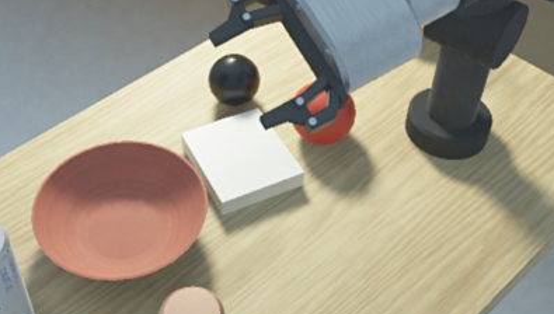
Input: Quick one: the point at 10,279 nearer the lens than the bowl near 119,210? Reply YES or NO.
Output: YES
Input: farther from camera: the point at 18,276 or the point at 432,100?
Output: the point at 432,100
Input: When you look at this picture and think about how far things are from the camera, which would you say is nearer, the point at 14,304 or the point at 70,223?
Output: the point at 14,304
Input: how far is it the bowl near 119,210 to the point at 10,279
Output: 19.0 cm
